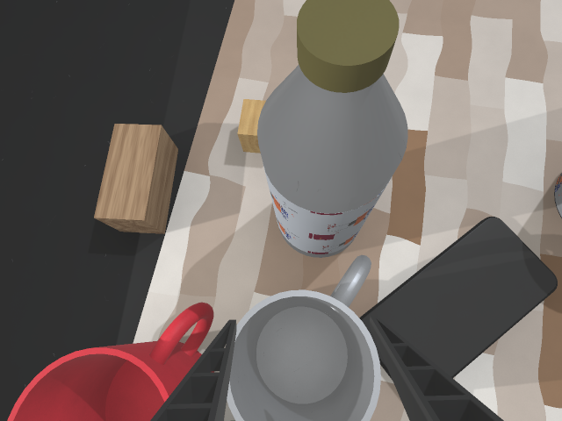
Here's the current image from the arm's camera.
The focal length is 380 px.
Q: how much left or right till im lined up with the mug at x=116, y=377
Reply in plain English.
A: Close to 12.6 centimeters left.
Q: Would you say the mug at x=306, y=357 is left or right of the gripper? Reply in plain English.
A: Should be right.
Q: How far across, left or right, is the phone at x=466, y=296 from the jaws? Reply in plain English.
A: Approximately 13.1 centimeters right.
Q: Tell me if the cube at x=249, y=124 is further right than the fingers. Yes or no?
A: No
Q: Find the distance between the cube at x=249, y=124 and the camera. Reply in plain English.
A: About 30.0 centimeters from the camera.
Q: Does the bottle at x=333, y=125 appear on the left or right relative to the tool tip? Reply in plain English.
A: It's right for the bottle at x=333, y=125.
